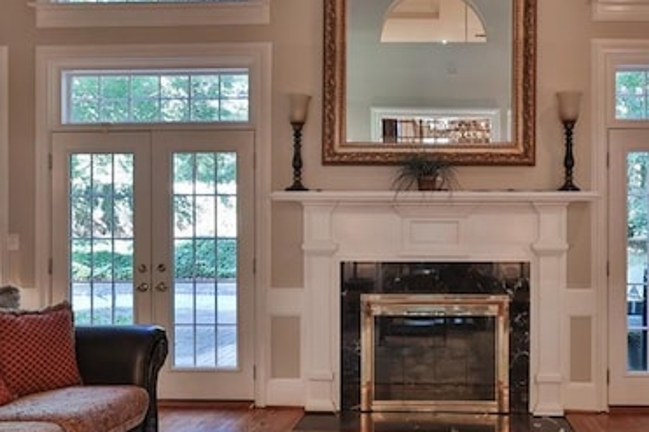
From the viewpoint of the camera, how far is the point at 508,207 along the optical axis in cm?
413

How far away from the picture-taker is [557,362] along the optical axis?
4.05 meters

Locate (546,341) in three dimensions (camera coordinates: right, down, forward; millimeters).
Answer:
(1567, 890, 4064)

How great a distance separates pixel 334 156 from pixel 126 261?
176 centimetres

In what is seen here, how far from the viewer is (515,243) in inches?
163

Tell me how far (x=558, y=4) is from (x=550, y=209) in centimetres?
150

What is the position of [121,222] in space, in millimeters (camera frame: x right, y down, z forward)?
(-1491, 57, 4821)

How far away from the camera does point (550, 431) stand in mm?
3681

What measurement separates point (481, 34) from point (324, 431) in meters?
2.96

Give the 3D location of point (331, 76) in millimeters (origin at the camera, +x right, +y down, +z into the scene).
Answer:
(67, -1015, 4456)

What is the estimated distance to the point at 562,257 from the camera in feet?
13.3

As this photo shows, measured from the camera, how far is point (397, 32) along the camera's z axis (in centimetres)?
439

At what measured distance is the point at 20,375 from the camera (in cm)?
306

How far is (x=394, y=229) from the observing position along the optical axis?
4296 mm

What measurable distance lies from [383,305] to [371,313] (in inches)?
4.3

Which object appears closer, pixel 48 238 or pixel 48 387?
pixel 48 387

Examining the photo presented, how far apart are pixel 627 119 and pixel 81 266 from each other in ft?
13.8

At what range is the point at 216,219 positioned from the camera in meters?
4.68

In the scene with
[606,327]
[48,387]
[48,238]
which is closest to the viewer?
[48,387]

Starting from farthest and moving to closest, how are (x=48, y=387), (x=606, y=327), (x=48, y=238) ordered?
(x=48, y=238) > (x=606, y=327) > (x=48, y=387)

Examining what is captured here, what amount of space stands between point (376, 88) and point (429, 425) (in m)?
2.39

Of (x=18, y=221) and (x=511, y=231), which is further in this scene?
(x=18, y=221)
